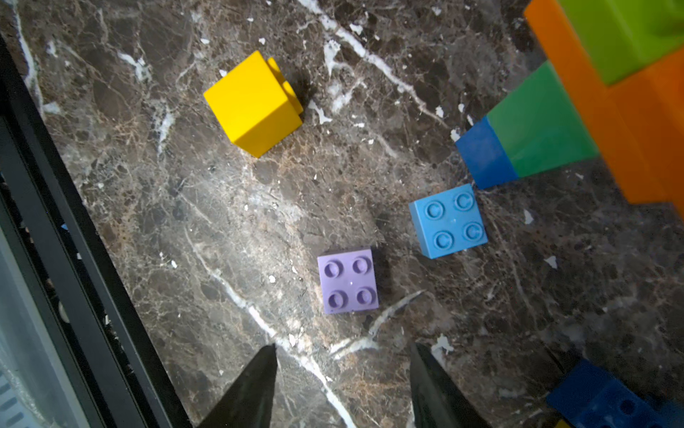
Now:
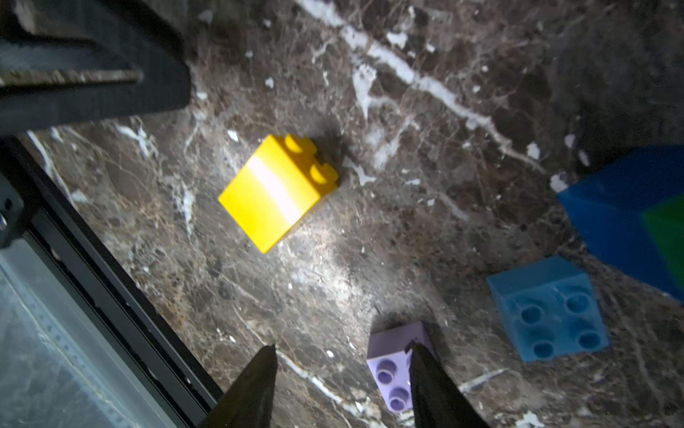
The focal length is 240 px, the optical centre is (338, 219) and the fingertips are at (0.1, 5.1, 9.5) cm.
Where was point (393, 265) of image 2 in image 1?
[338, 191]
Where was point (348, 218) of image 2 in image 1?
[307, 149]
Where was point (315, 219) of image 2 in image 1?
[279, 148]
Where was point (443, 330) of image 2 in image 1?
[374, 252]
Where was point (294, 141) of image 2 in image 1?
[275, 61]
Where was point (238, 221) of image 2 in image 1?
[217, 114]
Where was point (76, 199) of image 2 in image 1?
[48, 110]
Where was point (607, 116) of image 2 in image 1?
[481, 94]
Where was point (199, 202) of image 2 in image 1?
[178, 124]
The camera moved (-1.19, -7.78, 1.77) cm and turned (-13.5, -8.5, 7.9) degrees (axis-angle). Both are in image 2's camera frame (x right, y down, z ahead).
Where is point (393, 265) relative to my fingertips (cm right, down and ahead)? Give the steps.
Match in image 1: (338, 191)
Lens distortion: small
With the camera's turn undone = (338, 191) rotated by (13.5, 8.5, -7.9) degrees = (367, 128)
Disparity in y = 128 - 265 = -137 px
Pixels from centre = 128 - 219 = -91 px
Depth = (focal length · move down - pixels from centre · move ahead) / disparity = (240 · (-7.78) - (-91) · 1.77) / (-137) = (-1867.2 - (-161.07)) / (-137) = -1706.13 / (-137) = 12.5 cm
Right of the camera ≈ 2.8 cm
Down from the camera ≈ 2.2 cm
Offset = (right, down, depth) - fingertips = (2.8, 2.2, 12.5) - (0.1, 5.1, 9.5) = (2.7, -2.9, 3.0) cm
Between the fingers? no
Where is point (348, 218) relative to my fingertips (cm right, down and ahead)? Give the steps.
Match in image 1: (307, 149)
Lens distortion: small
With the camera's turn undone = (307, 149) rotated by (13.5, 8.5, -7.9) degrees = (327, 86)
Disparity in y = 86 - 218 = -132 px
Pixels from centre = 86 - 219 = -133 px
Depth = (focal length · move down - pixels from centre · move ahead) / disparity = (240 · (-7.78) - (-133) · 1.77) / (-132) = (-1867.2 - (-235.41)) / (-132) = -1631.79 / (-132) = 12.4 cm
Right of the camera = (x - centre x) · depth / focal length = (348 - 338) · 12.4 / 240 = 0.5 cm
Down from the camera = (y - centre y) · depth / focal length = (218 - 219) · 12.4 / 240 = -0.1 cm
Offset = (right, down, depth) - fingertips = (0.5, -0.1, 12.4) - (0.1, 5.1, 9.5) = (0.4, -5.2, 2.9) cm
Between the fingers? no
